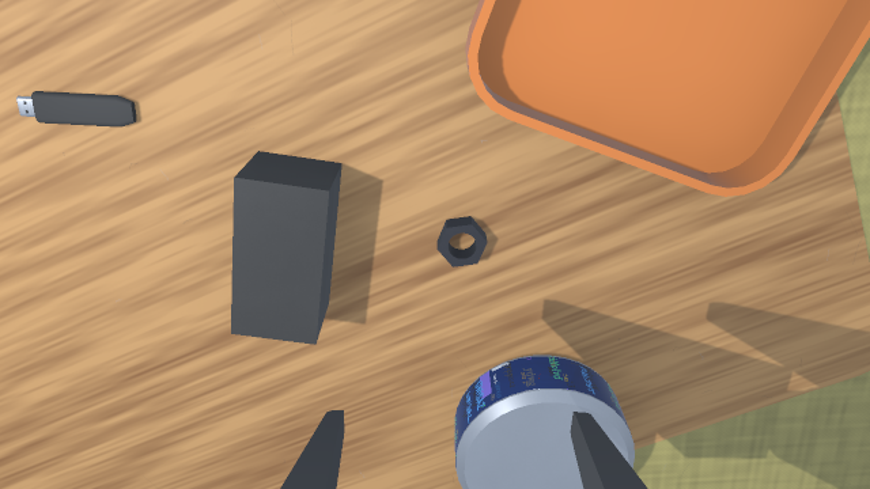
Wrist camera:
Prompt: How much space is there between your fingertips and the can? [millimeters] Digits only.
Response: 129

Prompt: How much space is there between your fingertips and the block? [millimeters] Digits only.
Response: 115

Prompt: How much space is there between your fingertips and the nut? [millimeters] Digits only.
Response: 124

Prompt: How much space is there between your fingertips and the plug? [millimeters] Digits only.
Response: 204

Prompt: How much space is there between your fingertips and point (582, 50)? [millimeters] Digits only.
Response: 157

